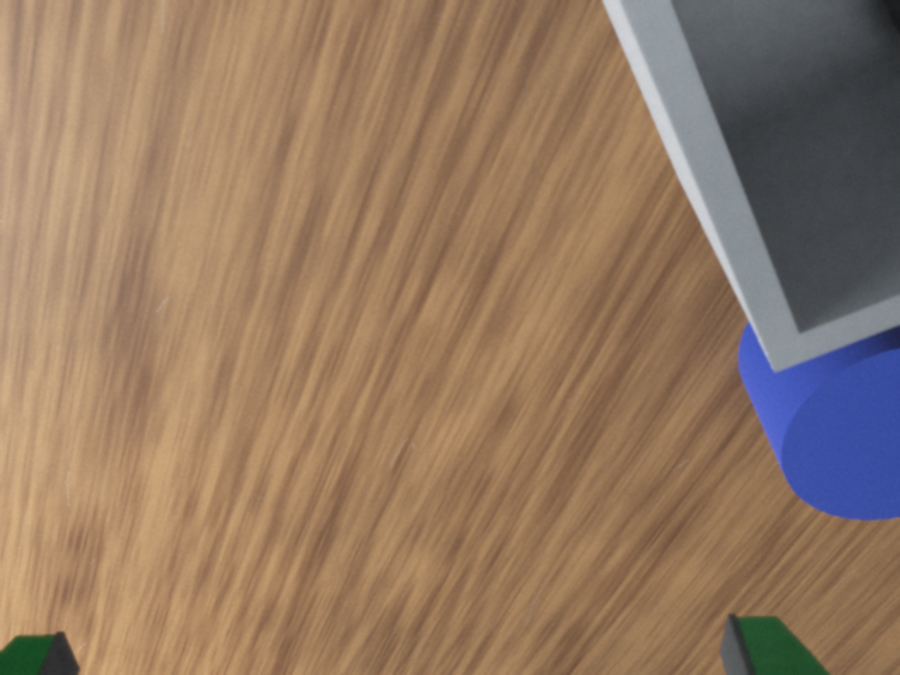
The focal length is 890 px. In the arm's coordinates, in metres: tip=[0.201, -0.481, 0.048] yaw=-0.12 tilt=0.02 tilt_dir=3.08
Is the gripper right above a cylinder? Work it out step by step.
Cylinder: pixel (834, 422)
Where the gripper would land: (423, 248)
Offset right in the image: about 0.094 m
Offset up in the image: about -0.027 m
Image right, in the arm's axes = (cos(yaw), sin(yaw)) = (cos(-0.12), sin(-0.12)) = (0.993, -0.120)
Image up, in the arm's axes = (-sin(yaw), cos(yaw)) = (0.120, 0.993)
Move = offset right * image right + offset up * image up = 0.094 * (0.993, -0.120) + (-0.027) * (0.120, 0.993) = (0.090, -0.038) m
New position = tip + move = (0.201, -0.481) + (0.090, -0.038) = (0.291, -0.519) m
Distance to move = sqrt(0.090^2 + (-0.038)^2) = 0.098 m
Lined up (within 0.02 m)? 0.098 >= 0.02, so no
